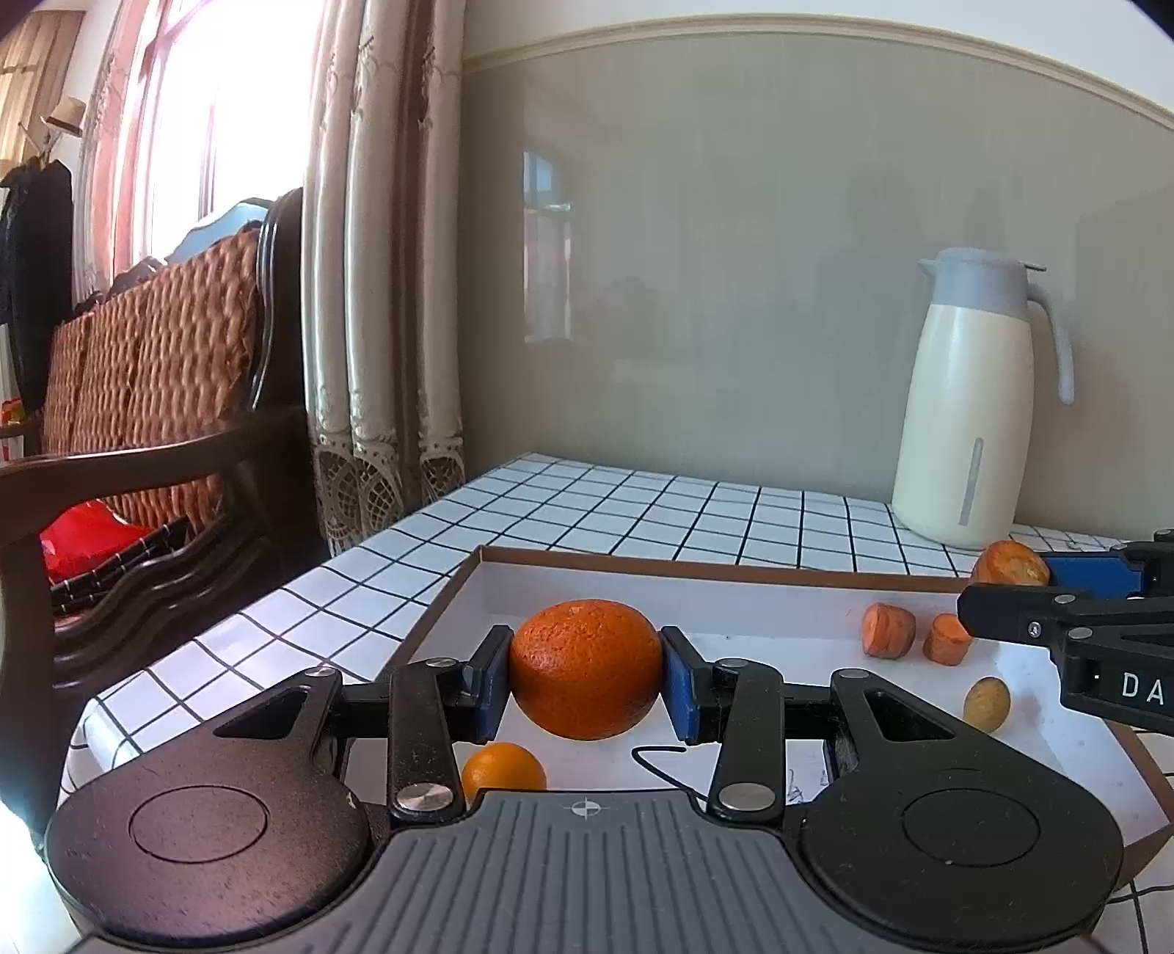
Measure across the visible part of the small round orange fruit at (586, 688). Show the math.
Physical size ≈ 3.6 cm
Opposite edges: (586, 599), (586, 740)
Size in the image = 740 - 599 = 141 px
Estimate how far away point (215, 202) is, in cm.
97.7
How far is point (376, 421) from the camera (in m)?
0.611
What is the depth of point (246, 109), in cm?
85.9
